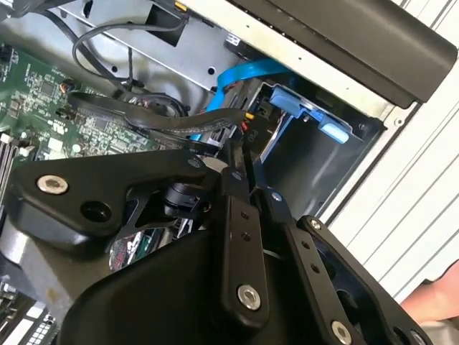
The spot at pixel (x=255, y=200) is 7.5 inches above the tabletop.
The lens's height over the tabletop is 12.0 inches.
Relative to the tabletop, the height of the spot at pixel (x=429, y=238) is 0.0 inches.
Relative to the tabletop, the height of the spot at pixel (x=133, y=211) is 8.7 inches.
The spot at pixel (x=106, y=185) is 9.1 inches above the tabletop.
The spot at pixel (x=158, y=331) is 10.3 inches above the tabletop.
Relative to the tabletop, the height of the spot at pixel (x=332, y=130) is 6.1 inches.
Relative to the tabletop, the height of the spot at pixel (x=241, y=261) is 9.6 inches.
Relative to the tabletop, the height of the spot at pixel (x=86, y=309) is 10.4 inches.
